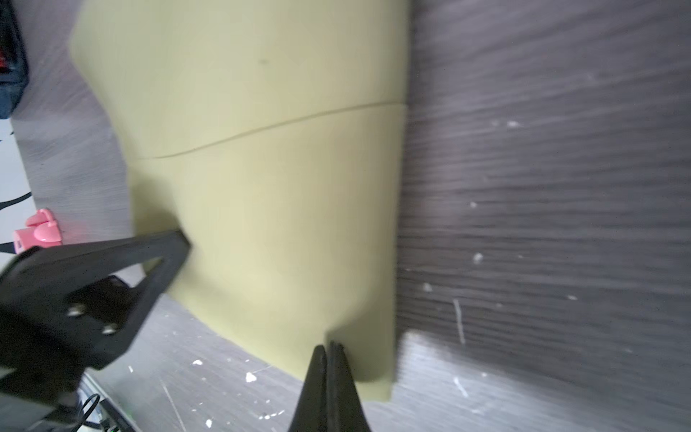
what is distance of the spot at pixel (87,312) to the camera
Measure in inches. Digits only.
=> 5.3
the depth at the spot at pixel (337,414)? Measure in inches. Digits only.
=> 2.4
Who's farther from the camera here, the spot at pixel (161,359) or the spot at pixel (339,386)?
=> spot at pixel (161,359)
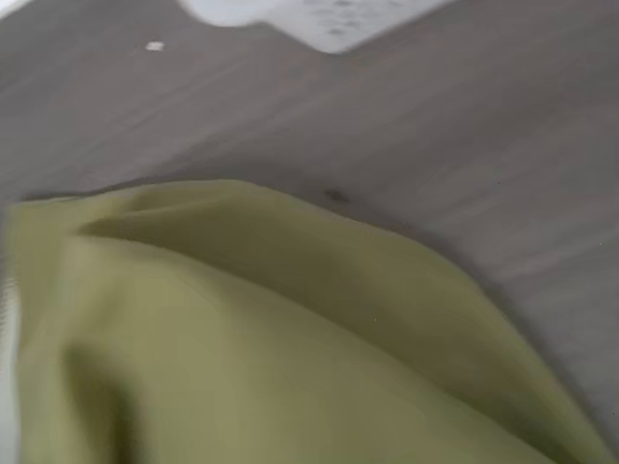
what is distance of the spot at pixel (179,44) to the camera
Measure in inches. Digits only.
=> 15.5
the depth at the spot at pixel (617,186)? Measure in inches. Digits only.
=> 10.5
Who's farther from the camera here, the spot at pixel (22,25) or the spot at pixel (348,248)?
=> spot at pixel (22,25)
